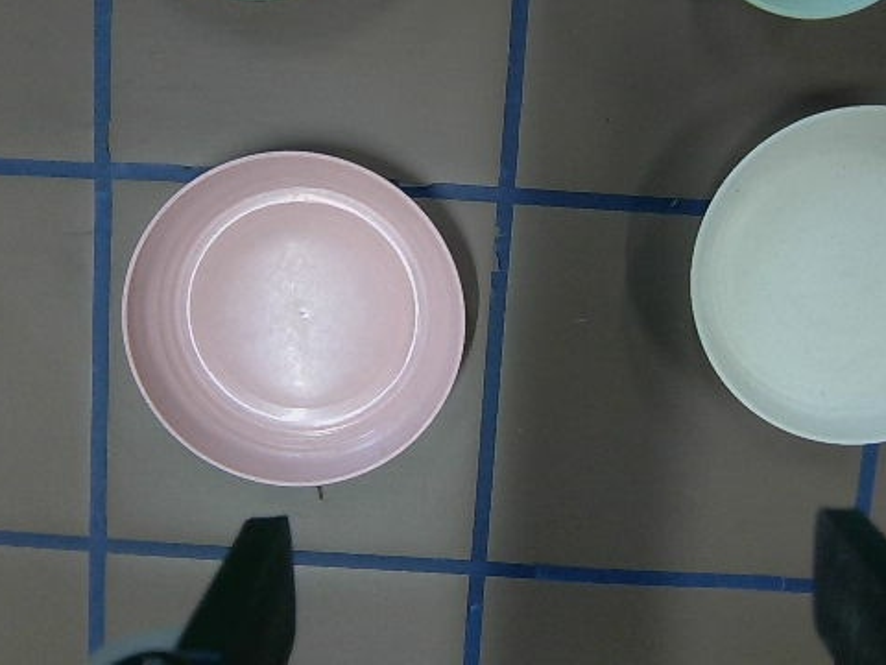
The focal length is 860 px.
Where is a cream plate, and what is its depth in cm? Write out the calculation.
Location: (864, 268)
Opposite edges: (862, 108), (862, 442)
Apparent size = 442 − 108 = 334 px
Physical size ≈ 20.0 cm
Depth = focal length × physical size ÷ apparent size = 860 × 20.0 ÷ 334 = 51.5 cm
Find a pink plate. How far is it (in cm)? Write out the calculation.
Location: (294, 300)
Opposite edges: (124, 318), (464, 318)
Apparent size = 464 − 124 = 340 px
Physical size ≈ 20.5 cm
Depth = focal length × physical size ÷ apparent size = 860 × 20.5 ÷ 340 = 51.9 cm
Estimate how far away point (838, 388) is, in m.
0.53
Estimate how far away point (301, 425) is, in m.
0.54
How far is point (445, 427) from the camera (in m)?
0.54
